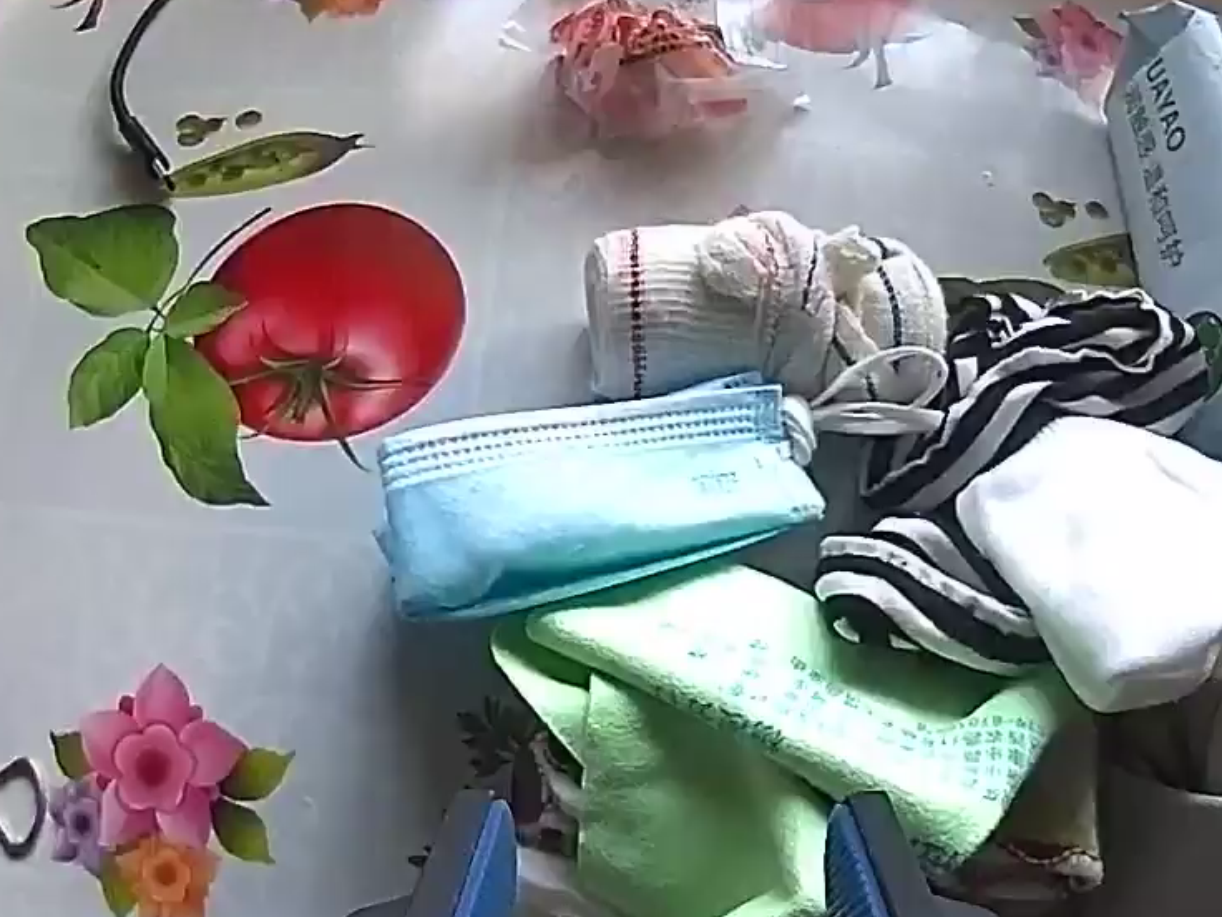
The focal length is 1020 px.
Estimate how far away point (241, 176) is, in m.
0.248
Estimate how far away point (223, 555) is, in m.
0.219
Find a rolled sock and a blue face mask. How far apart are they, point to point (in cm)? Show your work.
Rolled sock: pixel (752, 296), depth ≈ 20.7 cm
Blue face mask: pixel (586, 487), depth ≈ 18.6 cm
Offset in the image plane ≈ 5.3 cm
Depth offset = 20.7 − 18.6 = 2.1 cm
Distance = √(offset in the image plane² + depth offset²) = √(5.3² + 2.1²) = 5.7 cm
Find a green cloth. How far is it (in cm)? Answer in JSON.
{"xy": [769, 761], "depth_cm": 16.7}
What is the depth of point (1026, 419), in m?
0.213
